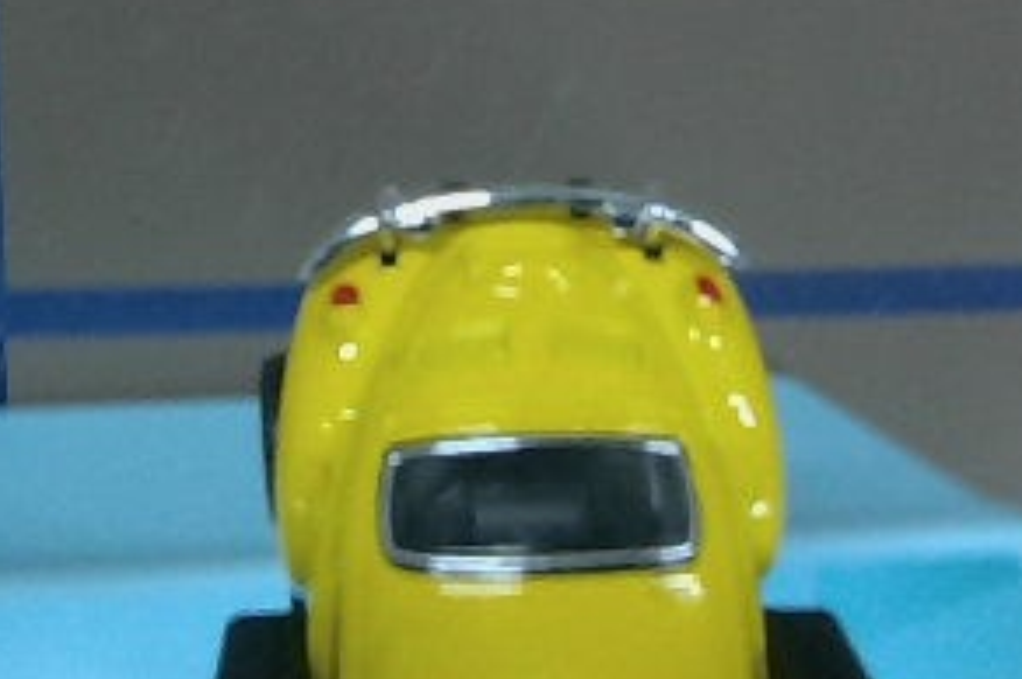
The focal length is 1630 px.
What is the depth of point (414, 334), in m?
0.142
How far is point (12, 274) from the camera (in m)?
0.313
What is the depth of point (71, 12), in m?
0.306
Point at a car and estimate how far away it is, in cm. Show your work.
Location: (523, 442)
Opposite edges: (288, 572), (764, 572)
Size in pixels = 764 − 288 = 476 px
Actual size ≈ 4.1 cm
Distance from the camera = focal length × actual size / size in pixels = 1630 × 4.1 / 476 = 14.0 cm
